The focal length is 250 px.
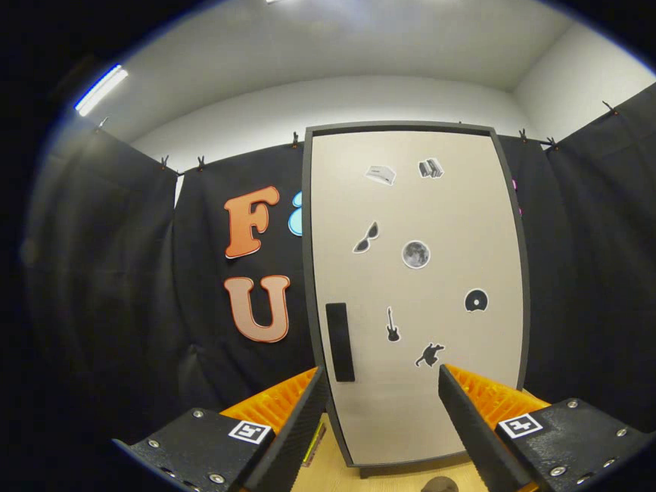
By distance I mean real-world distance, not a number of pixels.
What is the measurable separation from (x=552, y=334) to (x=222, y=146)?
6.338 feet

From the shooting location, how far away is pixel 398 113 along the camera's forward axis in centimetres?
107.7

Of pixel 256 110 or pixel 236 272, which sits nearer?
pixel 236 272

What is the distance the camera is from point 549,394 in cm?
52.0

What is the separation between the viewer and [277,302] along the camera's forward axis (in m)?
0.893

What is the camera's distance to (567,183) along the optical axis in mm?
596

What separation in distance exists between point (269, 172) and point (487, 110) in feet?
4.088

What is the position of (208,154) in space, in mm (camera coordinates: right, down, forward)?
(-735, -624, 1255)

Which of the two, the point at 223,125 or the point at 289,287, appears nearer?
the point at 289,287

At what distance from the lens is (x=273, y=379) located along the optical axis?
0.865 metres

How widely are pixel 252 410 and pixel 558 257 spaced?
42.50 inches

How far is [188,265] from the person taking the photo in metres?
0.991

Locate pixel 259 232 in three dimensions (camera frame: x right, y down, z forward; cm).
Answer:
(-27.4, -6.2, 95.6)

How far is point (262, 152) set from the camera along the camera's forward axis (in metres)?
1.029

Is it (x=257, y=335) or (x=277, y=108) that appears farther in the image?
(x=277, y=108)

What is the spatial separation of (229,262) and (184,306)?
31.9cm

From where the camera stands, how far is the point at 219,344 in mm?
937

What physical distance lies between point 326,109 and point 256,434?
4.714ft

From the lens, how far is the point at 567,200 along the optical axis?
23.74 inches

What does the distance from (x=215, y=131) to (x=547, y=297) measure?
1993mm

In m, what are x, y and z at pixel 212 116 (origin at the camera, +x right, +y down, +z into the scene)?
(-0.845, -1.005, 1.332)
